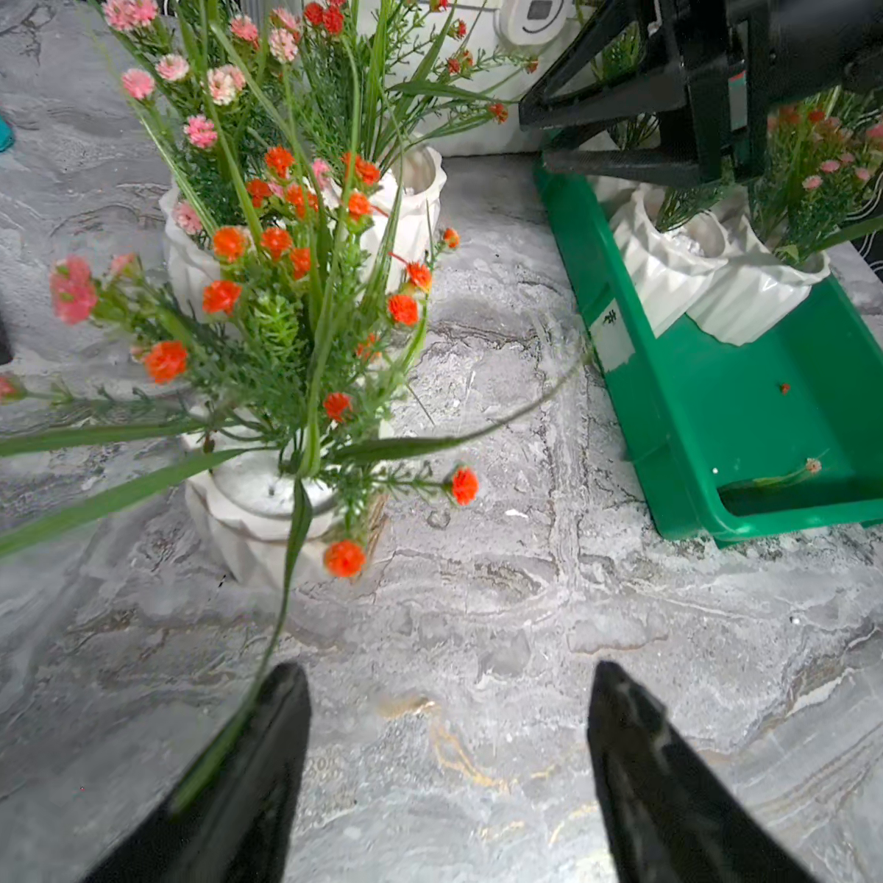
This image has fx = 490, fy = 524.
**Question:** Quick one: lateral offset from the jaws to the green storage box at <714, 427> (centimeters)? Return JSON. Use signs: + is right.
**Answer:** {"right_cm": 21.0}

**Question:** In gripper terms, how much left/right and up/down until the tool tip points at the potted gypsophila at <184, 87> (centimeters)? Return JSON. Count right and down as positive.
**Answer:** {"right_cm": -9.4, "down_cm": -10.7}

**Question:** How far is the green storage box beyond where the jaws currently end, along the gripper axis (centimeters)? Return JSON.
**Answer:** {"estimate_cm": 28.7}

